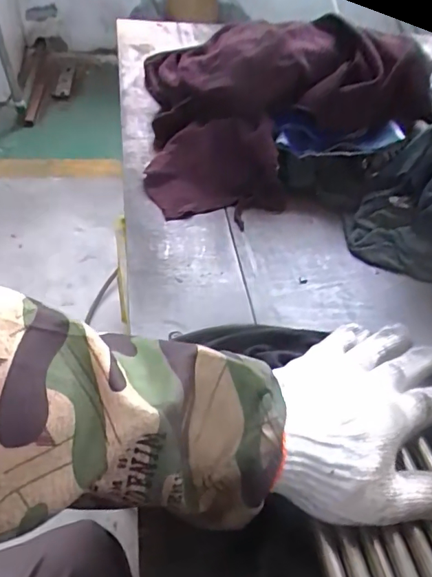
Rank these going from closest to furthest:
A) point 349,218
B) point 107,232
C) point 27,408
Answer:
point 27,408 → point 349,218 → point 107,232

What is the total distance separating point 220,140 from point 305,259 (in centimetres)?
18.8

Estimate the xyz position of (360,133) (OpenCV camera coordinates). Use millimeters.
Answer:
(163, -175, 542)

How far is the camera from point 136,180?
1.737 feet

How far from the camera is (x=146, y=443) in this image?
0.216 metres

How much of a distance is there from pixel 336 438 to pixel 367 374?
76mm

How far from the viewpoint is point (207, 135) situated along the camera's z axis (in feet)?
1.813

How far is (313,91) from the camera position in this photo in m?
0.525

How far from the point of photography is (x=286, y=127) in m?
0.523

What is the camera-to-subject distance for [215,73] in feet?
1.827

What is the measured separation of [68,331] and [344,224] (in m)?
0.362

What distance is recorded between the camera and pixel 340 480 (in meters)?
0.269

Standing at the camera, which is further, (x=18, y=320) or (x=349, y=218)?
(x=349, y=218)

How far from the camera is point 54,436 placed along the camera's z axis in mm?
204

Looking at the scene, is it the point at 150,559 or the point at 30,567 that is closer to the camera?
the point at 150,559

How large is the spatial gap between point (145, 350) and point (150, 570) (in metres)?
0.132

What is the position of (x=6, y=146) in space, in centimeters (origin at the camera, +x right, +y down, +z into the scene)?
(-71.0, -48.1, 161.5)

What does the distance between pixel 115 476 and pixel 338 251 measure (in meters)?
0.331

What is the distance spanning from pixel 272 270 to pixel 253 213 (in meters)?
0.085

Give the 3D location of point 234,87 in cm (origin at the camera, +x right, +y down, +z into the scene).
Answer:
(2.1, -22.8, 54.2)

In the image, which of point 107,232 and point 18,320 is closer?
point 18,320

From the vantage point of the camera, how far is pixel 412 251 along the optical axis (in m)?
0.471

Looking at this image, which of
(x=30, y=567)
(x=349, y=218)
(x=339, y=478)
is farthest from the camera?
(x=349, y=218)
